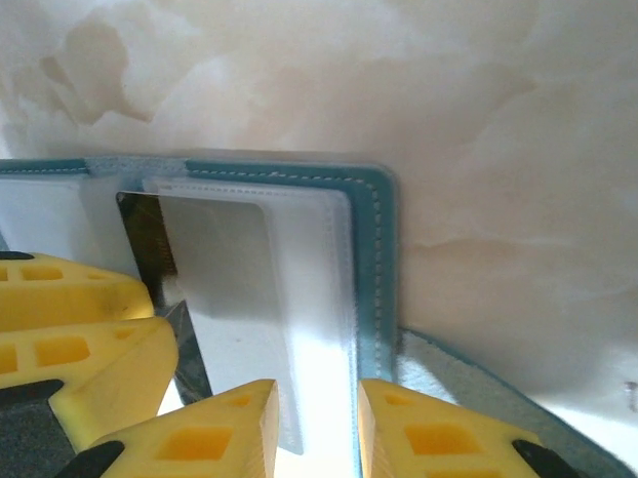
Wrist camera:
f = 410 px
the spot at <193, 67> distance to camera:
9.8cm
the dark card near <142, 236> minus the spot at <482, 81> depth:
4.8cm
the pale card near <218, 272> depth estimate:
11.1cm
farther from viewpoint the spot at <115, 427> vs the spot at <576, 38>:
the spot at <115, 427>
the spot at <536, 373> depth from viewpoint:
8.9cm
